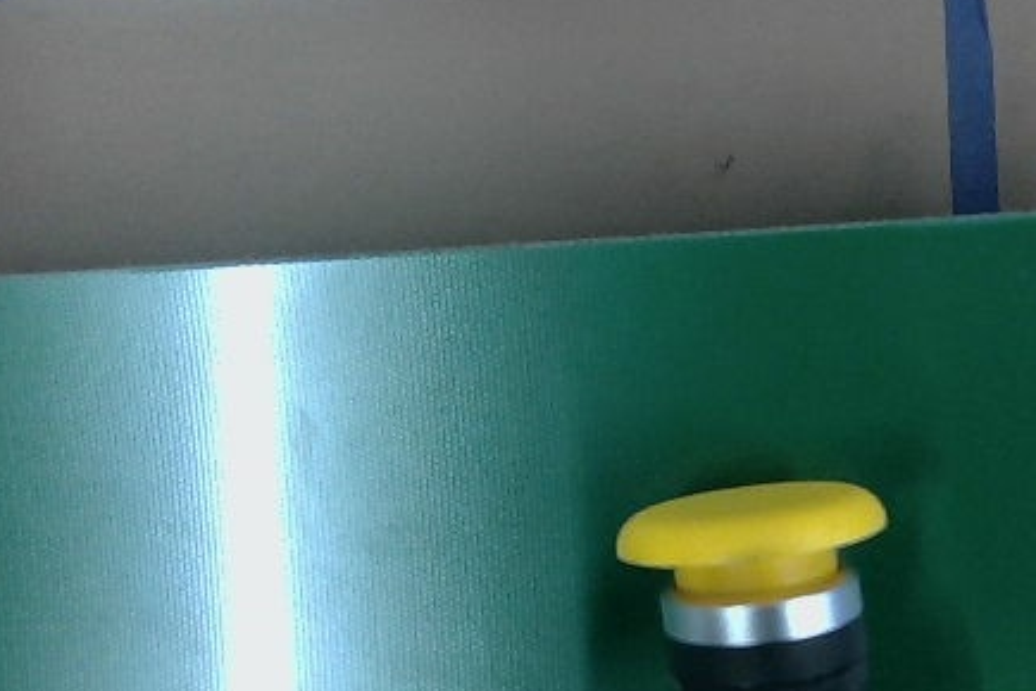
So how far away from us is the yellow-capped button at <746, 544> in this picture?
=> The depth is 0.164 m.
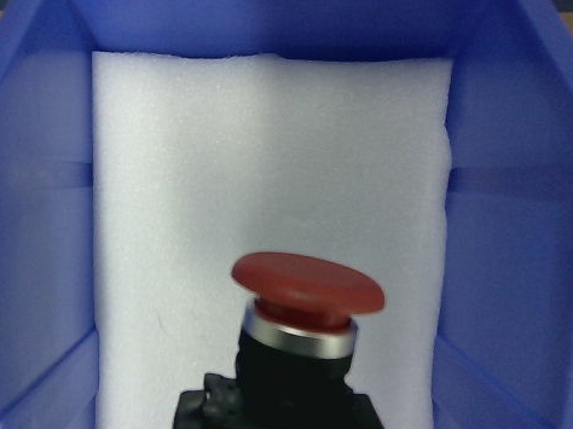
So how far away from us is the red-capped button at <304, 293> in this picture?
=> The depth is 0.153 m.
